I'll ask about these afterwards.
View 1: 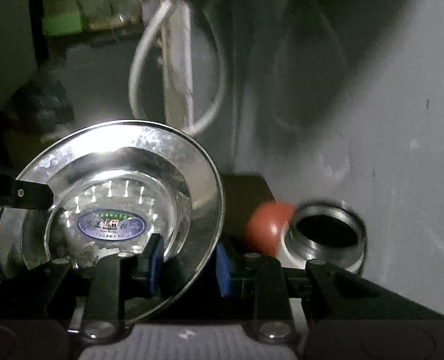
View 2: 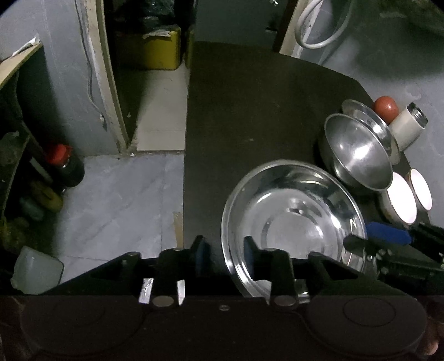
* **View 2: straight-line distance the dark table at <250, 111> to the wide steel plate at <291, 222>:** 168 millimetres
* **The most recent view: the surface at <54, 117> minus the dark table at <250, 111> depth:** 409 millimetres
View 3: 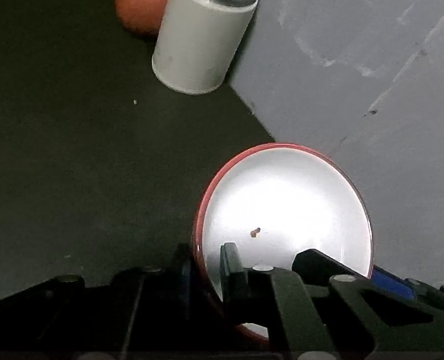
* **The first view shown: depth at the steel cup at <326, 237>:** 185 millimetres
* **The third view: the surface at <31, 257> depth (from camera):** 194 millimetres
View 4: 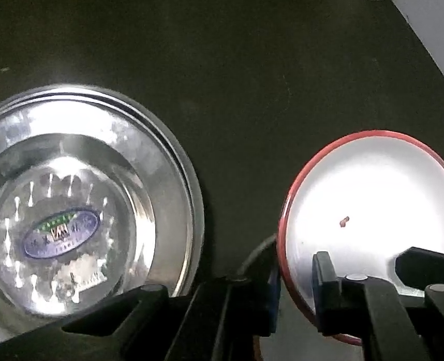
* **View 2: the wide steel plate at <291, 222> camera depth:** 213 millimetres
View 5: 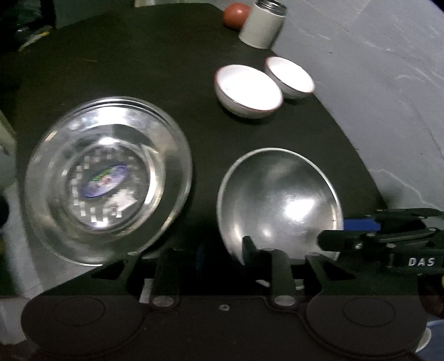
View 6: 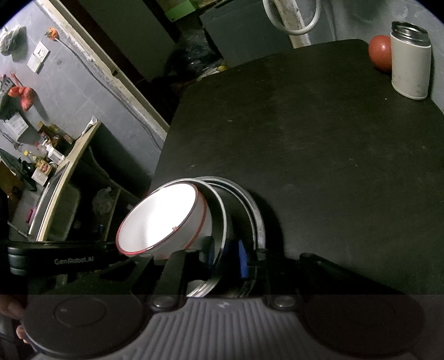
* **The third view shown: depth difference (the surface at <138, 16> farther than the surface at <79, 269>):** 91 millimetres
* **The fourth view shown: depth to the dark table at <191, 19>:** 297 millimetres
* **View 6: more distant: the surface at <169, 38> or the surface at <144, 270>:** the surface at <169, 38>
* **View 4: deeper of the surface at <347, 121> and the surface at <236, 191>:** the surface at <347, 121>
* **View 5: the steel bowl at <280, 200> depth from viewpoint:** 193 millimetres
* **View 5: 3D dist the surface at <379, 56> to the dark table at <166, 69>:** 324 millimetres
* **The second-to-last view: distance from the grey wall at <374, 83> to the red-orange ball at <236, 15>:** 294 millimetres
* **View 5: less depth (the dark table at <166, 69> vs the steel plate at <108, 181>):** the steel plate
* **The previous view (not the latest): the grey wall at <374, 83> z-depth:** 230 millimetres
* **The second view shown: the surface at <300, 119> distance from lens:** 299 millimetres
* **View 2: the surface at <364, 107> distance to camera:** 332 millimetres
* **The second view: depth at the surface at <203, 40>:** 850 millimetres
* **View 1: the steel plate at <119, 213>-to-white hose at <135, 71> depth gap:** 271 millimetres
